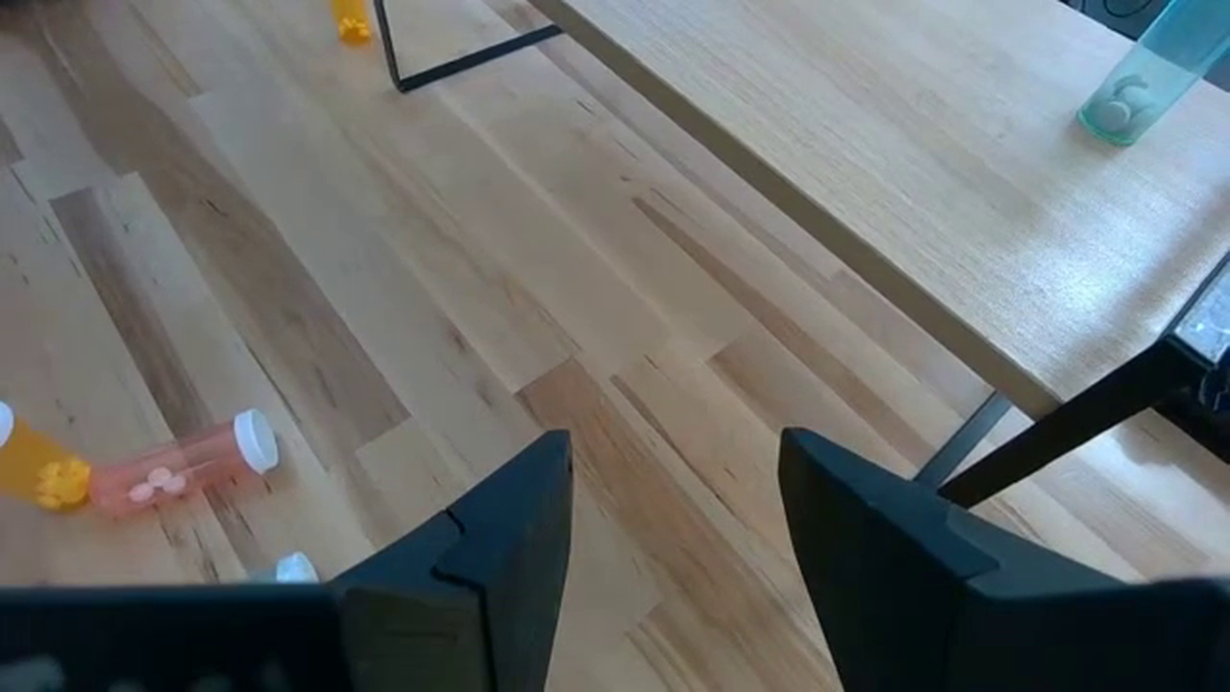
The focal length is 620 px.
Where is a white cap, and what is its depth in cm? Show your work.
Position in the image: (254, 433)
Endpoints: (242, 412), (270, 469)
Size in pixels = sqrt((270 - 242)^2 + (469 - 412)^2) = 64 px
Actual size ≈ 2.6 cm
Depth = focal length * actual size / size in pixels = 620 * 2.6 / 64 = 25.2 cm
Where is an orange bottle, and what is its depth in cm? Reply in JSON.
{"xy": [45, 471], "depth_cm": 24.0}
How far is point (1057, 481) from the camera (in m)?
0.315
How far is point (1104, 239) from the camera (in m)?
0.194
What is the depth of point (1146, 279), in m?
0.186
